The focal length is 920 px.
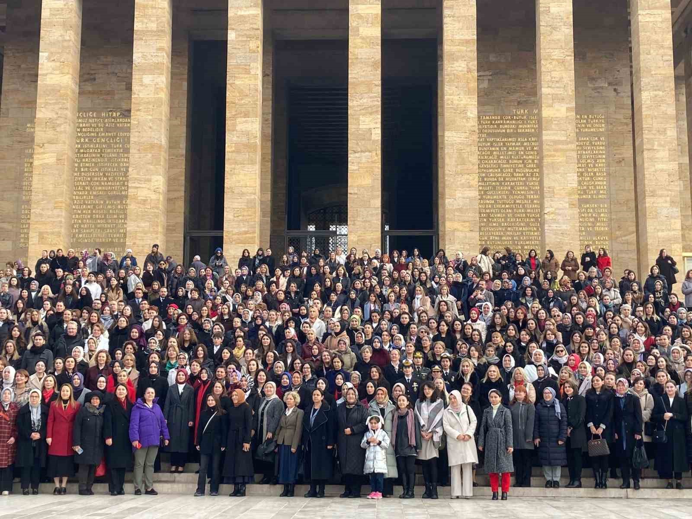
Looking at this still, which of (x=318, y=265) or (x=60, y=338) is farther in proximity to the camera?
(x=318, y=265)

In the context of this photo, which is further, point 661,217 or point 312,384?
point 661,217

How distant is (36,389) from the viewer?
45.4ft

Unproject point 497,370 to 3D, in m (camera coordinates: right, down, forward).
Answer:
(2.33, 1.71, 14.19)

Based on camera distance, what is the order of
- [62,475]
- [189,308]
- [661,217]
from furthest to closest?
[661,217], [189,308], [62,475]

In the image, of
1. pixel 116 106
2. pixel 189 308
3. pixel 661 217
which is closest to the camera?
pixel 189 308

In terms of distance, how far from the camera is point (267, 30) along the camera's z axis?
3147 centimetres

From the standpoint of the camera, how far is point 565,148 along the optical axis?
25.5 meters

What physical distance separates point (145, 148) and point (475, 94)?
30.9ft

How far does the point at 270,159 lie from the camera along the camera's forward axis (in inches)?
1201

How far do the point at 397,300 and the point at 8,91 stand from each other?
18.6 m

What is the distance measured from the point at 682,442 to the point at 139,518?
8.11 metres

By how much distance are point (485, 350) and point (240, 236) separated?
11.4m

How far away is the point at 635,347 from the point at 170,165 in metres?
18.4

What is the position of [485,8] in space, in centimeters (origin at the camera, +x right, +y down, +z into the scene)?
(467, -837, 3089)

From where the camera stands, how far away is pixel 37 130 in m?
26.6

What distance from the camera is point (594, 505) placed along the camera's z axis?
1279 cm

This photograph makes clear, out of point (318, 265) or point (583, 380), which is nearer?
point (583, 380)

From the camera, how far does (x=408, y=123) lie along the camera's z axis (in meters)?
36.8

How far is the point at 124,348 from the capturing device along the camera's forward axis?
15.3 metres

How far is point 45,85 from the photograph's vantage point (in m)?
26.9

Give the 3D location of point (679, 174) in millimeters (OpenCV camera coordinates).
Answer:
(11342, -2878, 31469)

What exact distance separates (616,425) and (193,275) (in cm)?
996
